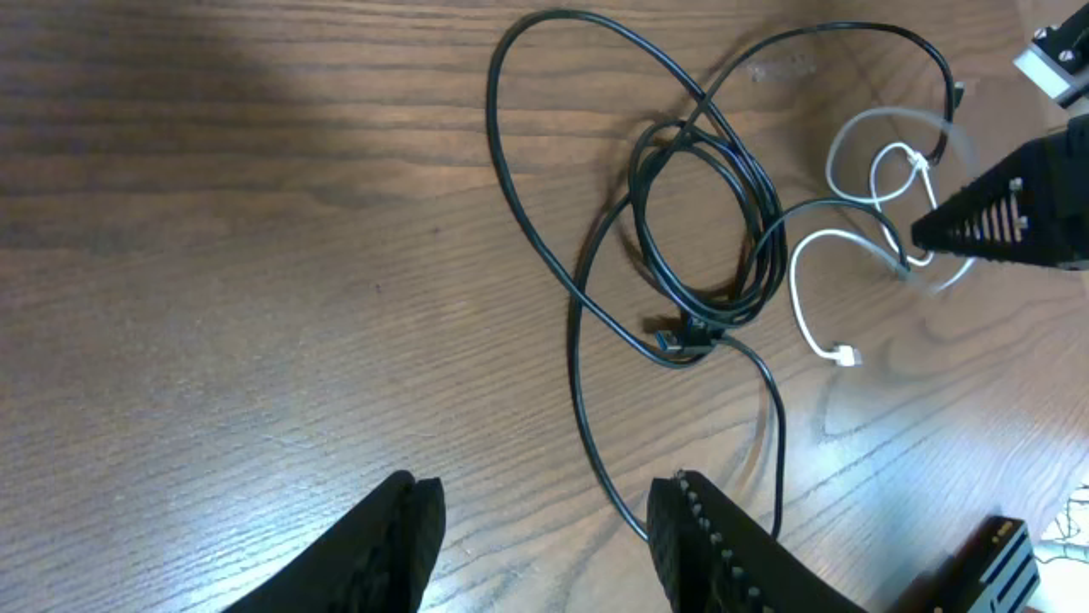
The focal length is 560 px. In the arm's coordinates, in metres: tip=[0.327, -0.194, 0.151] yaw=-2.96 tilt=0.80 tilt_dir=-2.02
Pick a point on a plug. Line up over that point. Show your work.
Plug: pixel (848, 358)
Going straight down, the gripper lands at: (345, 438)
Offset right in the picture ≈ 0.358 m
Offset up in the picture ≈ 0.050 m
Picture right, in the arm's axes = (cos(yaw), sin(yaw)) = (cos(-2.96), sin(-2.96)) = (-0.984, -0.181)
Picture up, in the arm's axes = (-sin(yaw), cos(yaw)) = (0.181, -0.984)
Move = offset right × picture right + offset up × picture up = 0.358 × (-0.984, -0.181) + 0.050 × (0.181, -0.984) = (-0.343, -0.114) m
New position = tip + move = (0.327, -0.194) + (-0.343, -0.114) = (-0.016, -0.308) m
Length of the move = √((-0.343)² + (-0.114)²) = 0.361 m
Lined up before moving (within 0.02 m)? 0.361 ≥ 0.02, so no
